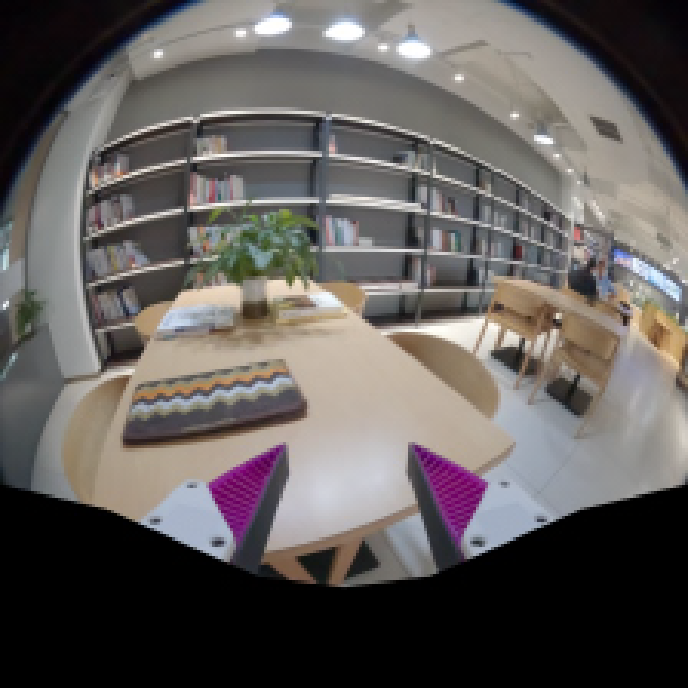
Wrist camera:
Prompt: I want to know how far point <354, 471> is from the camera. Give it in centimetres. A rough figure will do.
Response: about 34 cm

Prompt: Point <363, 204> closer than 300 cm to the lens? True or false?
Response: true

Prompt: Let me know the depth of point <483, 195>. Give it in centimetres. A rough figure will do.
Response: about 257 cm

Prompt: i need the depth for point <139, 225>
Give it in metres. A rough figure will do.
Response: about 1.61 m

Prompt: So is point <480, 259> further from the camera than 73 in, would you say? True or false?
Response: true

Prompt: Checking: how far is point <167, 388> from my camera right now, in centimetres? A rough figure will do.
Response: about 45 cm

